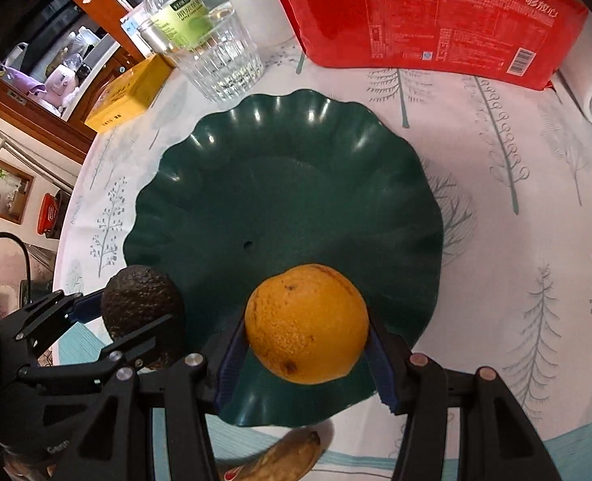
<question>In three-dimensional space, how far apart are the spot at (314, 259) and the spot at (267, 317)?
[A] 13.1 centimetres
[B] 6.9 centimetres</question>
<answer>B</answer>
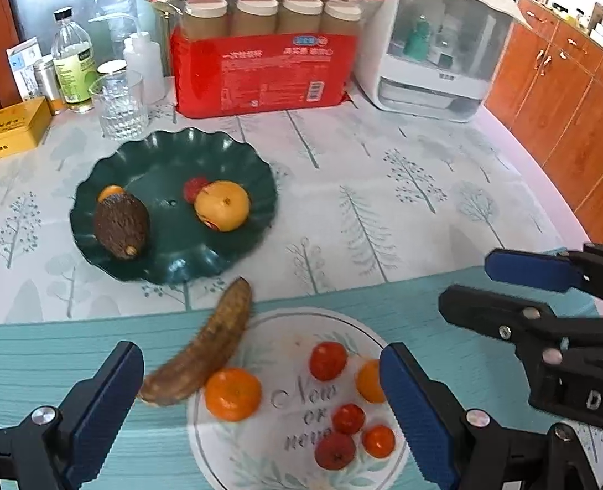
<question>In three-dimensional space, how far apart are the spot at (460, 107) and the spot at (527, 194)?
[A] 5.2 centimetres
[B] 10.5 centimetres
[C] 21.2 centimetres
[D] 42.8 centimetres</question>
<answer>C</answer>
